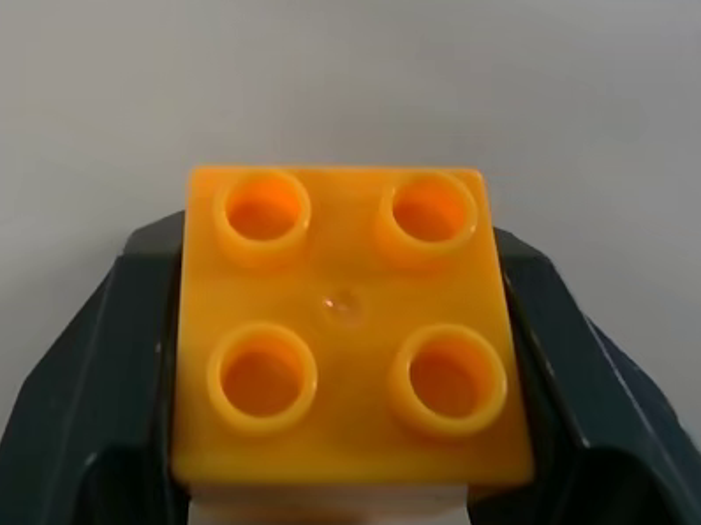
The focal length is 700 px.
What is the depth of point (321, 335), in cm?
6.9
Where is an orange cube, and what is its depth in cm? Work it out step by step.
Location: (349, 381)
Edges: (178, 340), (511, 340)
Apparent span = 511 - 178 = 333 px
True span ≈ 3.3 cm
Distance = focal length × true span / apparent span = 700 × 3.3 / 333 = 6.9 cm
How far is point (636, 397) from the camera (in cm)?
6.3
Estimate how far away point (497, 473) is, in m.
0.063
